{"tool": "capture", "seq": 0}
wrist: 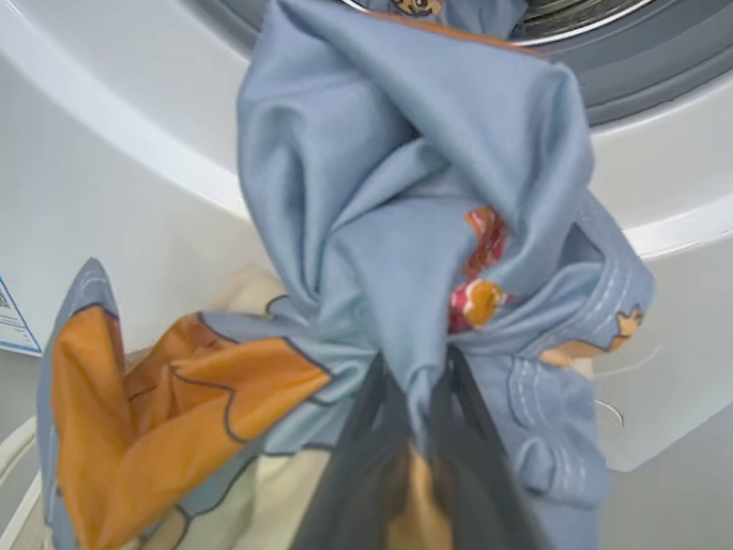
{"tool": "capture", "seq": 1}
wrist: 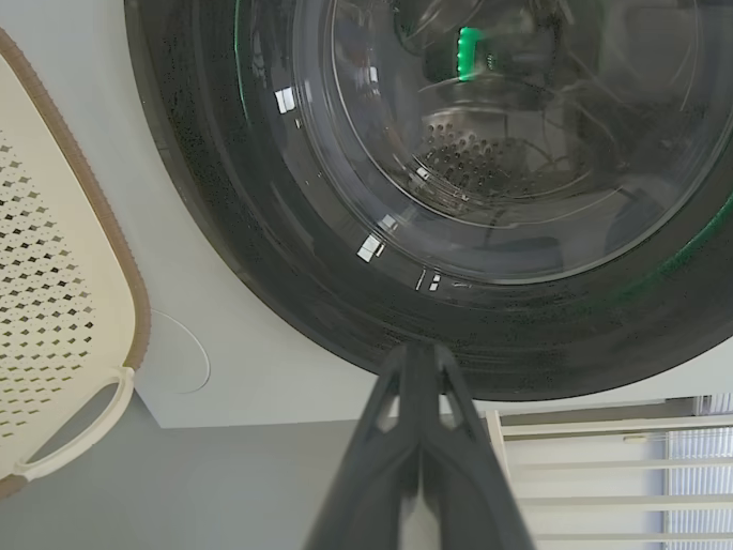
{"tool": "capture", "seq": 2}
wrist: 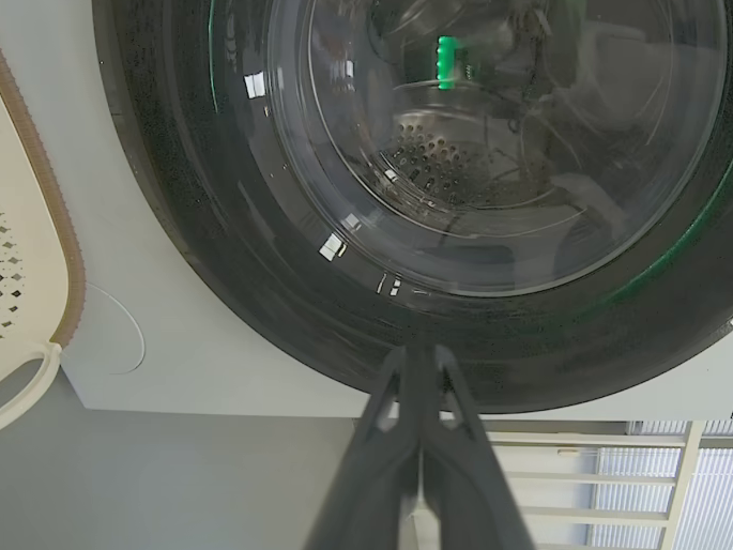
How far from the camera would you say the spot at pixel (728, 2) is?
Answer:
The camera is 25.7cm from the spot at pixel (728, 2).
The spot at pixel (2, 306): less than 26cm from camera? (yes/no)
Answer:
no
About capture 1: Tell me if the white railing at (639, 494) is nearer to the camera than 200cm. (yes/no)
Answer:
yes
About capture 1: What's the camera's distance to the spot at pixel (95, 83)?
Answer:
It's 39.0cm away.
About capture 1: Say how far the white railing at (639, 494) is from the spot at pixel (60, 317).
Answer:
Around 151.8cm.
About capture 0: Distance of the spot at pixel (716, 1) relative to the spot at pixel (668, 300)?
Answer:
About 15.8cm.
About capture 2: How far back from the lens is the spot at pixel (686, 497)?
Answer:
Somewhere near 139.7cm.
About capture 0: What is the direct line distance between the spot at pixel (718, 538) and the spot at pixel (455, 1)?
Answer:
Around 49.8cm.
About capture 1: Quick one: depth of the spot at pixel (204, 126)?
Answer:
Estimated at 34.8cm.
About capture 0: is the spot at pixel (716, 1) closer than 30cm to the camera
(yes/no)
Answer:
yes
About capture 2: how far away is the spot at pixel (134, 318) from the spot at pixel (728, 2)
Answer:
It's about 49.4cm.
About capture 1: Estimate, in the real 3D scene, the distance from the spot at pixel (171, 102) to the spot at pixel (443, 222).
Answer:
Roughly 19.8cm in a straight line.
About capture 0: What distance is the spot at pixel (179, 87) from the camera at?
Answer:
The camera is 23.9cm from the spot at pixel (179, 87).
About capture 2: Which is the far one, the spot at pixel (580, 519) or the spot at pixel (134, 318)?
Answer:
The spot at pixel (580, 519), by depth.
